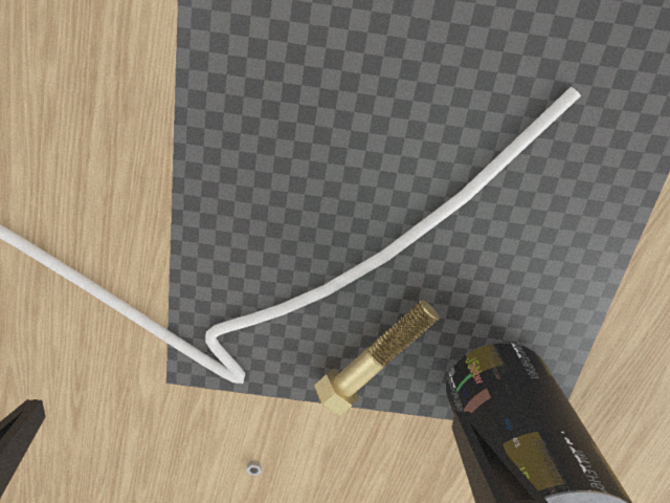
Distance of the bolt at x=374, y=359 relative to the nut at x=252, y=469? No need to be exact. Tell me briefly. ~0.14 m
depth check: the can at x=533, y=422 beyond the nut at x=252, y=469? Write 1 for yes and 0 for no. 0
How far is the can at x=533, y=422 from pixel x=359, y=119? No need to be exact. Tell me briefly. approx 0.18 m
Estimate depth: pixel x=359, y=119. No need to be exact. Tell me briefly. It's about 0.29 m away.
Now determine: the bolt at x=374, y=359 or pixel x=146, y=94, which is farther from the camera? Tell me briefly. The bolt at x=374, y=359 lies farther out.
